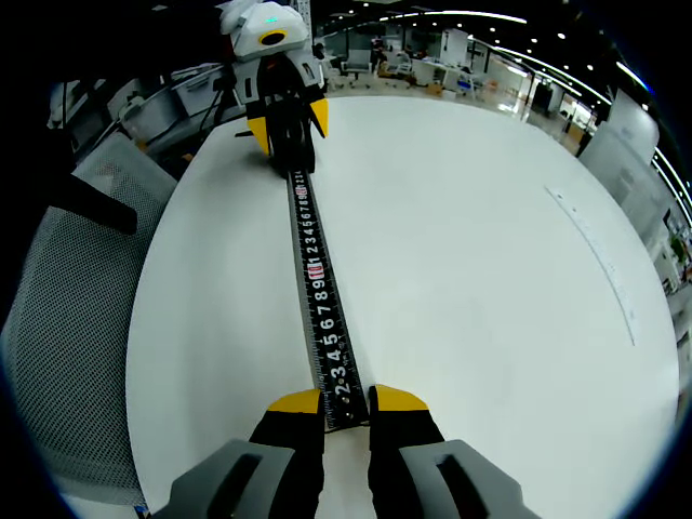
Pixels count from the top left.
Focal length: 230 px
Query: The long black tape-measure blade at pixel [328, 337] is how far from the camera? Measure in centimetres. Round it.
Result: roughly 13 centimeters
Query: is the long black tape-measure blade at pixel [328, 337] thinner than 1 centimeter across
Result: no
